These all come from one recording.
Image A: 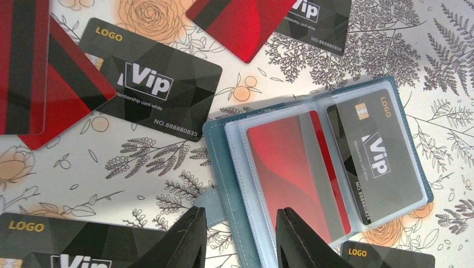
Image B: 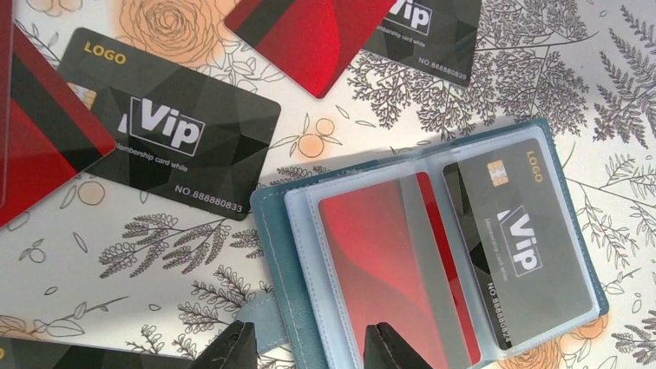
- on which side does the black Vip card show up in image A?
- Left.
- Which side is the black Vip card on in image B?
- Left.
